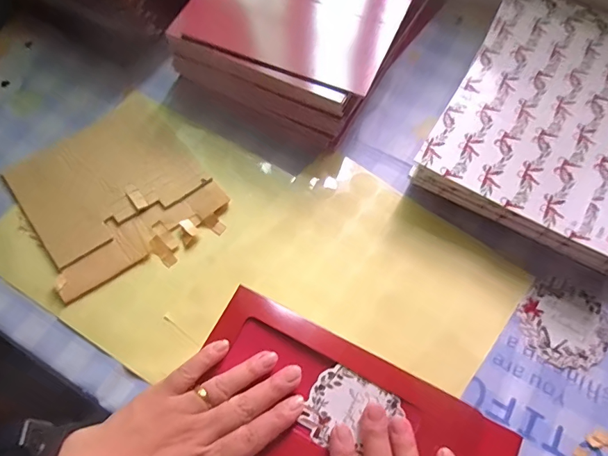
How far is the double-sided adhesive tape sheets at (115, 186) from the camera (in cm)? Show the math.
Edge pixels: (56, 294), (227, 194)
Physical span ≈ 17.7 cm
Span in the image = √((227 − 56)² + (294 − 194)²) = 198 px
Focal length ≈ 430 px
Distance from the camera = focal length × physical span ÷ span in the image = 430 × 17.7 ÷ 198 = 38.4 cm
